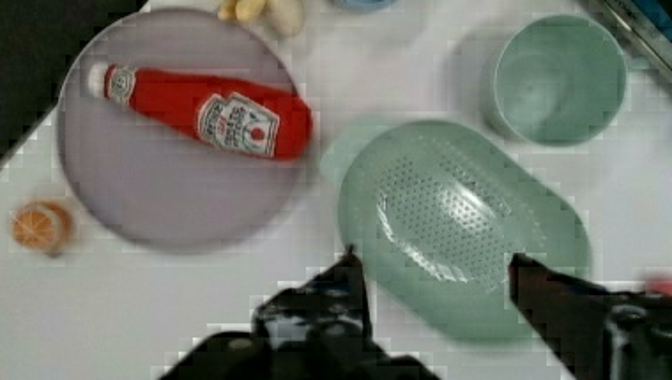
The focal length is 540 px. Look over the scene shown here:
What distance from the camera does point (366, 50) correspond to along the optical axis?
587mm

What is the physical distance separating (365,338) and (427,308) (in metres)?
0.46

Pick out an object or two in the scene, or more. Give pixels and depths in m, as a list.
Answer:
- strainer (465,209): 0.553 m

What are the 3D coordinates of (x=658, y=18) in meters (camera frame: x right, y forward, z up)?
(0.323, 0.543, 0.172)

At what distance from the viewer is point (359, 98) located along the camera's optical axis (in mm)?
587

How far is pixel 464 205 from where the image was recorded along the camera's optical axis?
0.55 m

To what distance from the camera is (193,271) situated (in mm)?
586

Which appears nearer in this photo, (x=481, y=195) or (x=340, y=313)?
(x=340, y=313)

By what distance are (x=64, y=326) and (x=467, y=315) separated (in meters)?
0.42

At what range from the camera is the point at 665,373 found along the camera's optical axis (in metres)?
0.09

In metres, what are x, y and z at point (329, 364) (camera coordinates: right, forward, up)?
(-0.001, 0.099, -0.031)

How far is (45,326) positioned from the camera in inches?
23.14

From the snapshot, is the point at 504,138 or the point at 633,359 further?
the point at 504,138

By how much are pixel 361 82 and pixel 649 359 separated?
0.50 metres

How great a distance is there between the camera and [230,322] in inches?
23.14

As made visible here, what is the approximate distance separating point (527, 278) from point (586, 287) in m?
0.02

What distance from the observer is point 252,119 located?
49.2 cm
